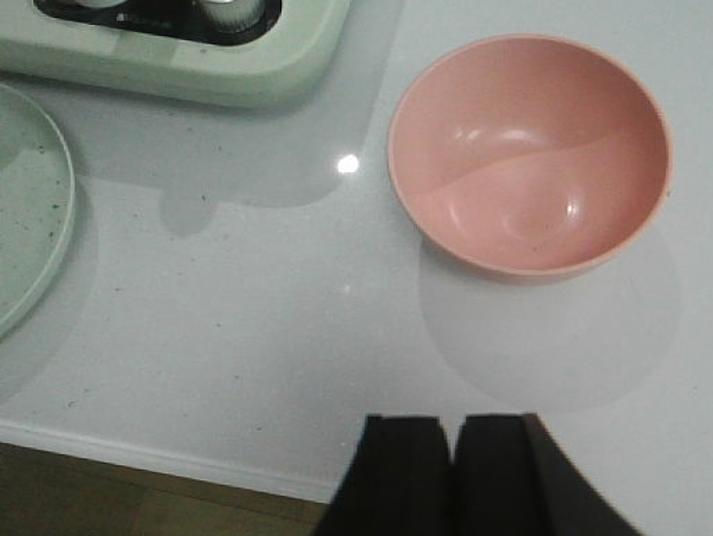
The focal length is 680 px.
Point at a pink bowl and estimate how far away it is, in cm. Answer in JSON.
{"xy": [529, 146], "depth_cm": 36.6}
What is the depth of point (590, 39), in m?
0.424
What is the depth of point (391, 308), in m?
0.356
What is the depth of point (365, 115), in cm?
40.4
